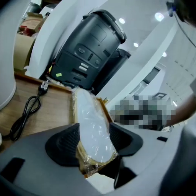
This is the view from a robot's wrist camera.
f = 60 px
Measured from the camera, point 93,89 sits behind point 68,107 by 89 centimeters.
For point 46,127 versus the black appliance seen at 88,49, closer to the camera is point 46,127.
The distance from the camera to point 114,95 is 65 centimeters.
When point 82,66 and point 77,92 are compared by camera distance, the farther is point 82,66.
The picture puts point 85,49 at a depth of 46 centimeters.
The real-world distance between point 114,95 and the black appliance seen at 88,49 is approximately 56 centimeters.
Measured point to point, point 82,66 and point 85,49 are 18 centimeters apart.
